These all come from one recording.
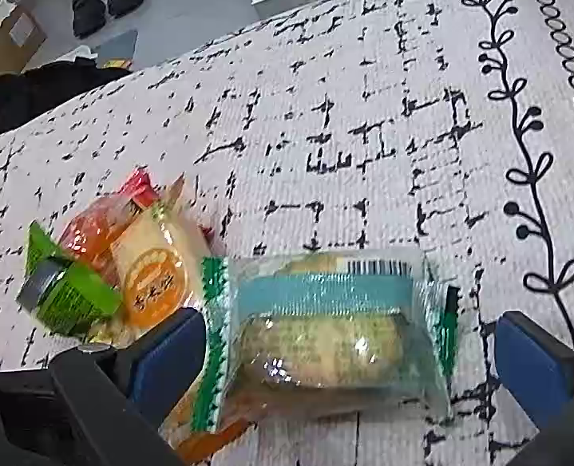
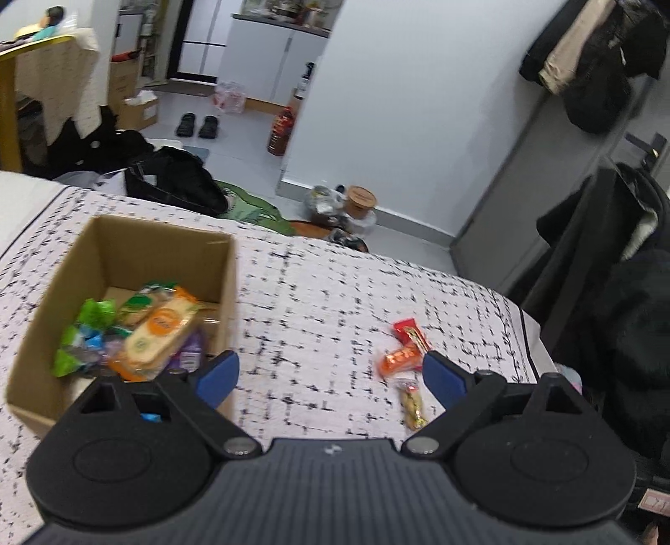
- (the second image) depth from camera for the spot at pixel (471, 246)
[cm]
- 141.1 cm
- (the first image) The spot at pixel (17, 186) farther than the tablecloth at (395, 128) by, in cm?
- 13.5 cm
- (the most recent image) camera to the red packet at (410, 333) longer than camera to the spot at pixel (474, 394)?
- yes
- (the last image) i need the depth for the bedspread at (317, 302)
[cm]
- 38.2 cm
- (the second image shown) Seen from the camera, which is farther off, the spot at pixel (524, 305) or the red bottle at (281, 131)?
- the red bottle at (281, 131)
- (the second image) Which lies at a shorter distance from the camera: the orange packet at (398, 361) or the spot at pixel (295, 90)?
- the orange packet at (398, 361)
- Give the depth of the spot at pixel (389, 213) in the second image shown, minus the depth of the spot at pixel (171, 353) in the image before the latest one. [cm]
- 134.1 cm
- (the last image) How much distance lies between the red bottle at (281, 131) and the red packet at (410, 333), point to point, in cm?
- 152.8 cm
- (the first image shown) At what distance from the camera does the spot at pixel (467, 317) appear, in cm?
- 18.4 cm
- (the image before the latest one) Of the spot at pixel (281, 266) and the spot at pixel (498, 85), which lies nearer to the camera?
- the spot at pixel (281, 266)
